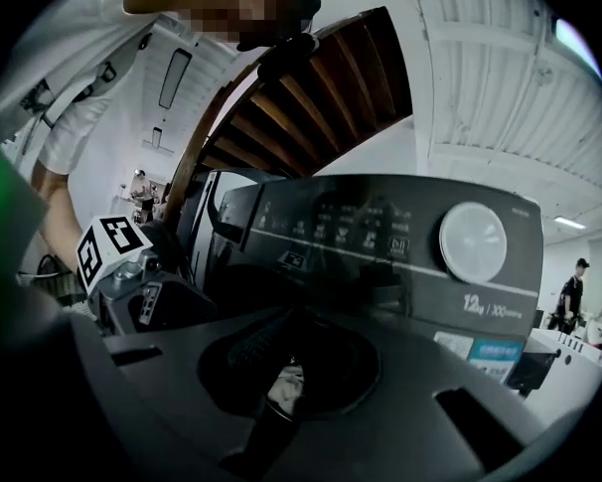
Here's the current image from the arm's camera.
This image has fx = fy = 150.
Q1. The wooden stair underside at <307, 95> or pixel <376, 129>: which one is nearer the camera?
A1. The wooden stair underside at <307, 95>

Q2. Give me the depth of pixel <334, 148>. Use meters.
A2. Roughly 1.59 meters

Q3. How far is pixel <189, 124> from me, looking through this camera (meters)?
A3. Roughly 2.10 meters

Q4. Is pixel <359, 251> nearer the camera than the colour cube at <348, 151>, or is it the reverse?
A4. No colour cube in this image

